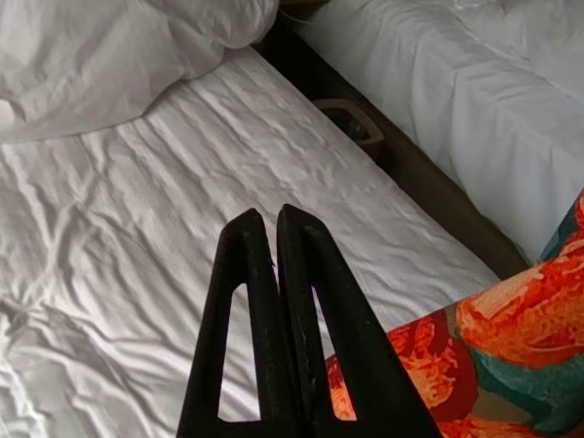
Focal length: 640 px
Point (334,71) lies at roughly 194.4 cm from the camera.
Taking depth into account, point (87,124) and point (166,298) are 37.0 cm apart.
The camera depth at point (132,411) is 64.6 cm.
